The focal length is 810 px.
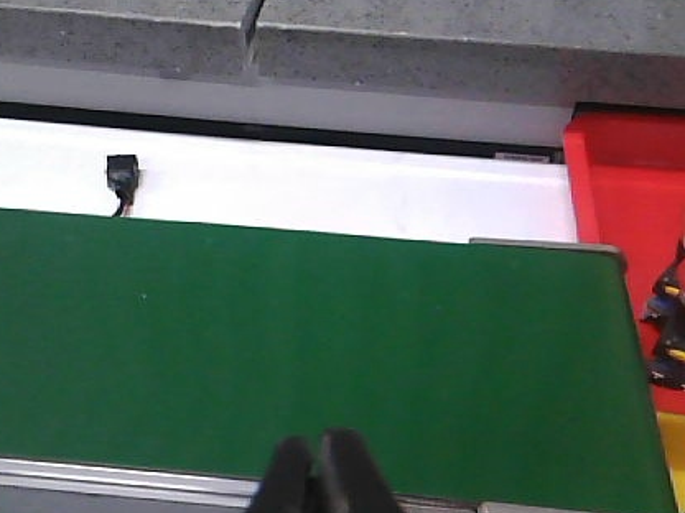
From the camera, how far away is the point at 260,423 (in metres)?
0.336

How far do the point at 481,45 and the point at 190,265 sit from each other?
0.246 metres

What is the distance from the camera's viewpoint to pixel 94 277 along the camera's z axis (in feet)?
1.291

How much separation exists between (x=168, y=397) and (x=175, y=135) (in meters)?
0.302

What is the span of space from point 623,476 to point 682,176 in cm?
31.2

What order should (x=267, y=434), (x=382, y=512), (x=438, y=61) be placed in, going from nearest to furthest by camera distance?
1. (x=382, y=512)
2. (x=267, y=434)
3. (x=438, y=61)

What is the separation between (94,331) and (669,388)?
284mm

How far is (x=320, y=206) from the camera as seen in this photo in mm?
547

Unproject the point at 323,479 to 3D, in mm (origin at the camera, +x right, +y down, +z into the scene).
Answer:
(-2, 27, 96)

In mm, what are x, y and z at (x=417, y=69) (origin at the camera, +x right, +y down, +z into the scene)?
(49, -123, 539)

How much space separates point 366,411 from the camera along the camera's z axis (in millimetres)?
342

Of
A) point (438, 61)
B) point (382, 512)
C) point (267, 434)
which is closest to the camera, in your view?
point (382, 512)

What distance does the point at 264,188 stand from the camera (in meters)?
0.560

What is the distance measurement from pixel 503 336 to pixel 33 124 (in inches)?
16.10

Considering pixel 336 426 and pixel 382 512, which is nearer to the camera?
pixel 382 512

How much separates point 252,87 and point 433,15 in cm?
13.4

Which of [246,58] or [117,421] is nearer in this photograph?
[117,421]

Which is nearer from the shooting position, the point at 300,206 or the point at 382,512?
the point at 382,512

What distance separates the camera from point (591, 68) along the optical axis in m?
0.525

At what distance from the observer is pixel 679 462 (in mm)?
402

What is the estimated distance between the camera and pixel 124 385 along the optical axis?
1.141 feet

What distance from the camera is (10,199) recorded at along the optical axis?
545 mm

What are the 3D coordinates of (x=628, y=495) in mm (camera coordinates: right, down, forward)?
(110, 92, 317)
